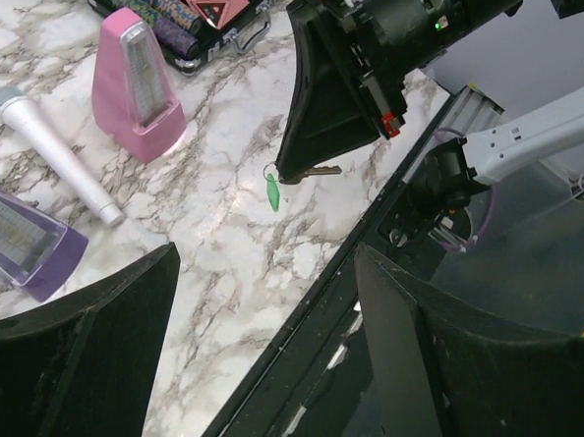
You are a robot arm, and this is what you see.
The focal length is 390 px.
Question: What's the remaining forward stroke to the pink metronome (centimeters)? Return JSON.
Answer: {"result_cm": 32.0}

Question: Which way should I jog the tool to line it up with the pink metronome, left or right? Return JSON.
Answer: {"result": "left"}

